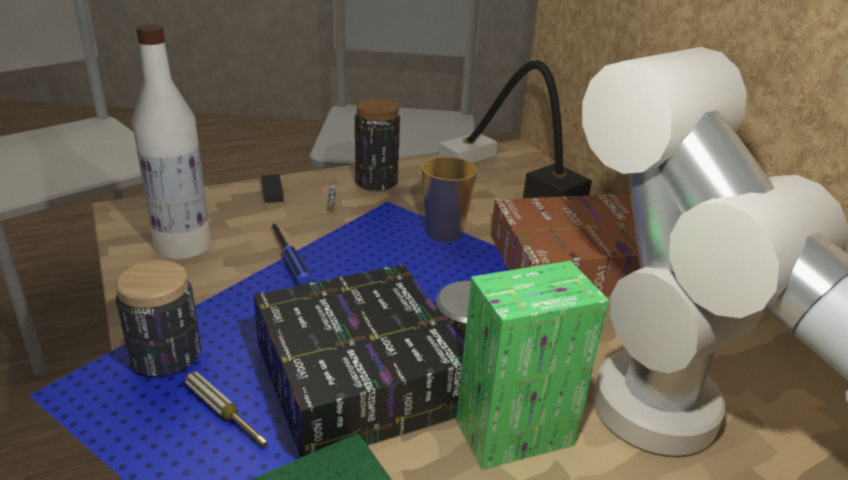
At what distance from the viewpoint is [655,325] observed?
61.7 centimetres

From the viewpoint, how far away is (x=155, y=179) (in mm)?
860

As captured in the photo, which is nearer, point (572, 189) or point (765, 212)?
point (765, 212)

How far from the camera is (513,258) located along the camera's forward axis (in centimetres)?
91.5

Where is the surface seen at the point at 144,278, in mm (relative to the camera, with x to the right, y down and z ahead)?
(-288, 40, 695)

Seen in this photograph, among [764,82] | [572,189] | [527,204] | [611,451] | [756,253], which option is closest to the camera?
[756,253]

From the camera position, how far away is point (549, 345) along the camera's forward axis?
0.583 m

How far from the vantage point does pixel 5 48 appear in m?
1.662

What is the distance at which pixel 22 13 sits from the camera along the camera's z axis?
1.656 metres

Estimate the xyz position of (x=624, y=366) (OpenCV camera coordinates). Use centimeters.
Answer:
(21.5, 13.6, 72.5)

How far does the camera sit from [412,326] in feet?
2.315

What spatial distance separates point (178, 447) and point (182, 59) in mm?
2782

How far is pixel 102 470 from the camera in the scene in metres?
1.429

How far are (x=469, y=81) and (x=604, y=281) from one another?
48.98 inches

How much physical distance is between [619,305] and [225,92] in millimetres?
2844

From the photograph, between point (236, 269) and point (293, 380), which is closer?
point (293, 380)

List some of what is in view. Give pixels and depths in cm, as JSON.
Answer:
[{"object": "jar", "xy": [377, 144], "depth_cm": 107.4}]

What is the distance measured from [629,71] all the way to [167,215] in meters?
0.610
